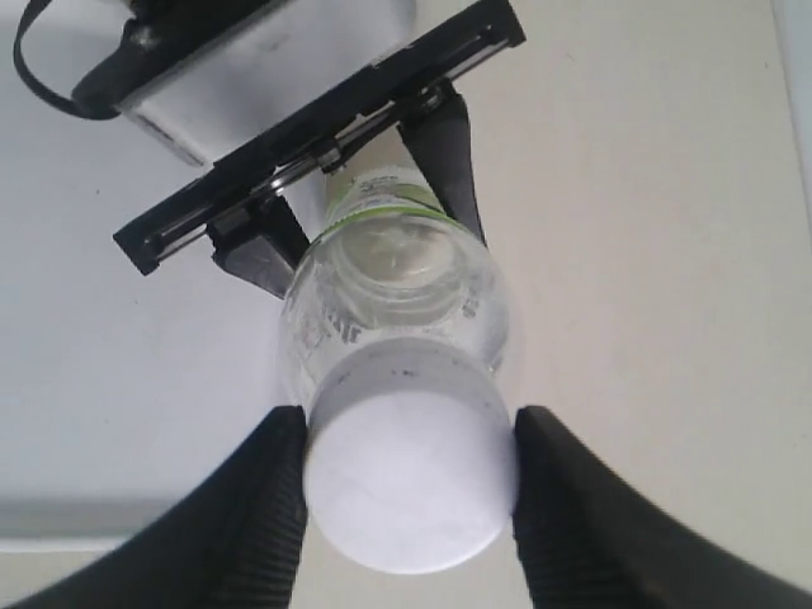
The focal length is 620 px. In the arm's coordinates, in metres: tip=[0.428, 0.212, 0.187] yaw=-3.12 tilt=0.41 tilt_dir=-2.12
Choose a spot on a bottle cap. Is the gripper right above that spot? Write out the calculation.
Bottle cap: at (409, 463)
Spot straight below the gripper: (305, 336)
Offset right in the image: about -0.006 m (measured parallel to the ground, though from here the point appears right of the landing spot)
Offset up in the image: about 0.005 m (measured parallel to the ground, though from here the point appears below the landing spot)
Image right, in the arm's axes = (cos(yaw), sin(yaw)) = (cos(-3.12), sin(-3.12)) = (-1.000, -0.022)
Image up, in the arm's axes = (-sin(yaw), cos(yaw)) = (0.022, -1.000)
Move = offset right * image right + offset up * image up = -0.006 * (-1.000, -0.022) + 0.005 * (0.022, -1.000) = (0.006, -0.005) m
Goal = tip + move = (0.428, 0.212) + (0.006, -0.005) = (0.434, 0.207) m
Distance to move = sqrt(0.006^2 + (-0.005)^2) = 0.008 m
Lined up (within 0.02 m)? 0.008 < 0.02, so yes
